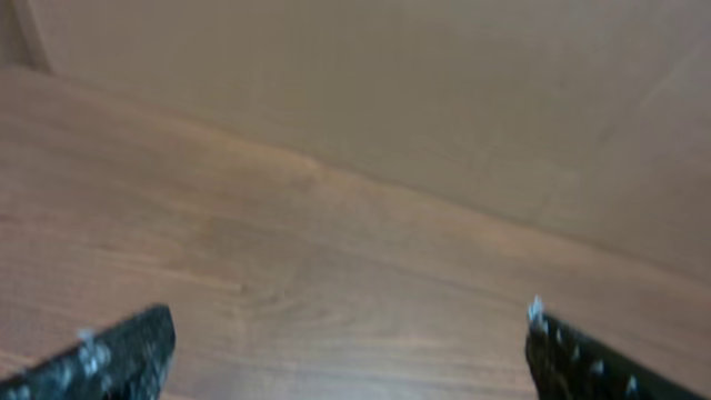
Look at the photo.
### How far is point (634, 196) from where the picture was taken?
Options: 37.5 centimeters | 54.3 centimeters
54.3 centimeters

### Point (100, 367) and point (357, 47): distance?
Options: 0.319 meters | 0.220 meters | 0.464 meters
0.464 meters

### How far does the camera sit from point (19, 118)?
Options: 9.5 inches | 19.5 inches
19.5 inches

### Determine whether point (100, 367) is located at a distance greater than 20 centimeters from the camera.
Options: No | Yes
No

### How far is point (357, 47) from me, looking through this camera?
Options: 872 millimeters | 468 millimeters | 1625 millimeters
468 millimeters

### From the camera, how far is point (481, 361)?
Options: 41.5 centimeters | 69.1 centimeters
41.5 centimeters

